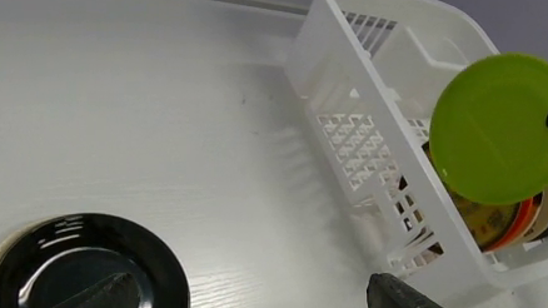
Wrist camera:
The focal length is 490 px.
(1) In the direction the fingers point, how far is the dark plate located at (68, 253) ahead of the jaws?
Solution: 15.7 centimetres
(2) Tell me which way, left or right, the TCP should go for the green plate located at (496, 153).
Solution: Right
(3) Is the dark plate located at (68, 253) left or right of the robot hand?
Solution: Left
